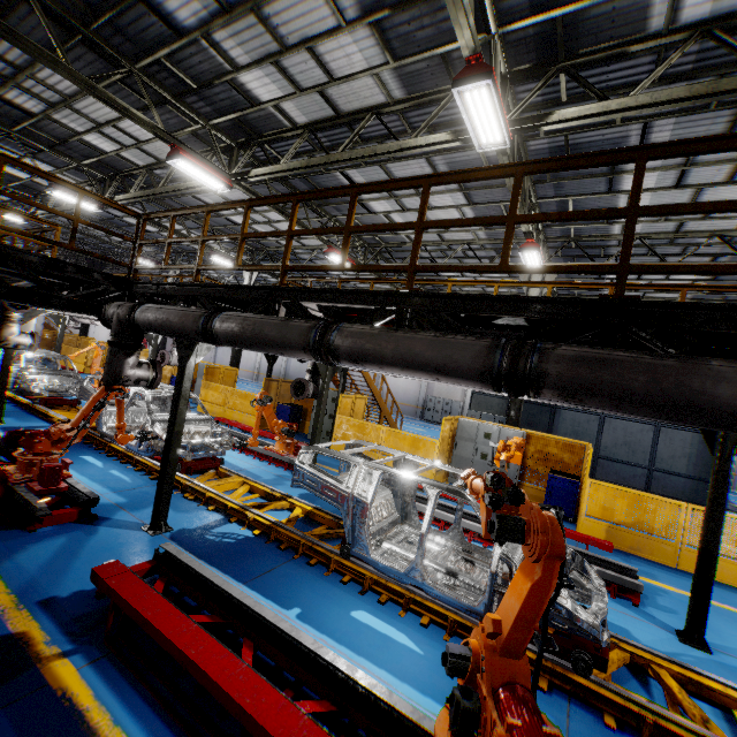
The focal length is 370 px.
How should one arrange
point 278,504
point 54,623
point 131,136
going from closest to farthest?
point 54,623, point 278,504, point 131,136

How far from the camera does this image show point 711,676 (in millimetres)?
4512

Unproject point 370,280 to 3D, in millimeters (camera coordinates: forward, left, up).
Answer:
(9141, -43, 2185)

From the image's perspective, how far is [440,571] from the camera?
5.58 m

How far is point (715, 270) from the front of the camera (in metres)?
2.85

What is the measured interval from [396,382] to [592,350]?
29.9 m

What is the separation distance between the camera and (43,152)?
1366cm

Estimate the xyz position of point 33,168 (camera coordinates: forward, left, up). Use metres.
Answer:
(5.85, 5.31, 3.17)

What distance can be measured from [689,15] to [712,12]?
0.88 ft

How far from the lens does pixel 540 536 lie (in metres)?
2.55

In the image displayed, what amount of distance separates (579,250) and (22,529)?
56.5 feet

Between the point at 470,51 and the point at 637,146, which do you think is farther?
the point at 470,51

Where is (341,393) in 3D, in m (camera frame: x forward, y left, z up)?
(14.02, 1.03, -0.94)

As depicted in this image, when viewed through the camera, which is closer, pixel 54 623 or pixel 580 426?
pixel 54 623

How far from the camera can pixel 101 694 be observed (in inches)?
128

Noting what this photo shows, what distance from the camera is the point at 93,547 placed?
5.39 meters

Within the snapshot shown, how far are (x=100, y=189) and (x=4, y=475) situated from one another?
13697 millimetres

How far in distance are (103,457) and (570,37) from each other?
42.3ft

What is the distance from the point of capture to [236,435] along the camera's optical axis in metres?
12.7

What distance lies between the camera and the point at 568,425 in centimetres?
1733

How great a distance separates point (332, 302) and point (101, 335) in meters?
48.0

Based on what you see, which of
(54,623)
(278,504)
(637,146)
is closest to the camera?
(637,146)

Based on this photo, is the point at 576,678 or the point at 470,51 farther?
the point at 470,51
